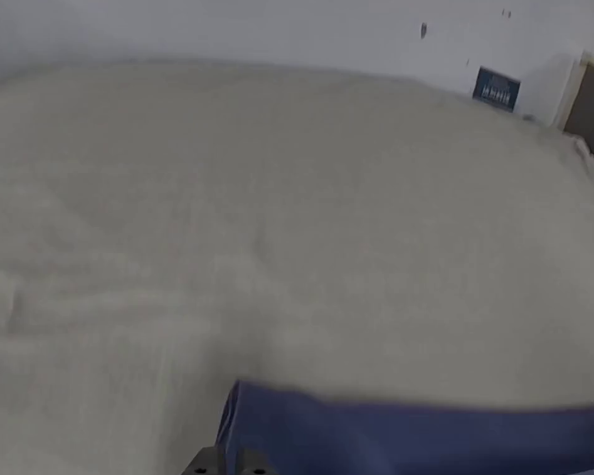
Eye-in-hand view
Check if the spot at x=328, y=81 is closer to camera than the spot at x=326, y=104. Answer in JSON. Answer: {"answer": false}
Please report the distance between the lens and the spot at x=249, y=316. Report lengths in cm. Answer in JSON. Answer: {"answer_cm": 25}
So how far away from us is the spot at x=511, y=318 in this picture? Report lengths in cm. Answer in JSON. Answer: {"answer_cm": 30}
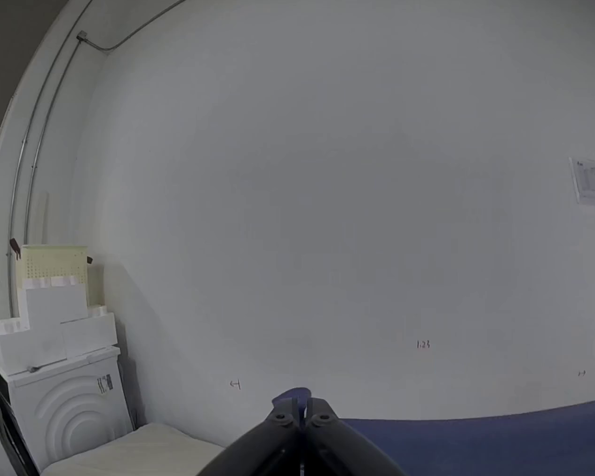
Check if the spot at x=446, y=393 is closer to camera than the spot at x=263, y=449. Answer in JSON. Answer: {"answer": false}
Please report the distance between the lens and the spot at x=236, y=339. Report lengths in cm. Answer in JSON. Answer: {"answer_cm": 88}
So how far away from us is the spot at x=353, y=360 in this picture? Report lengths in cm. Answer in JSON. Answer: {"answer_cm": 73}
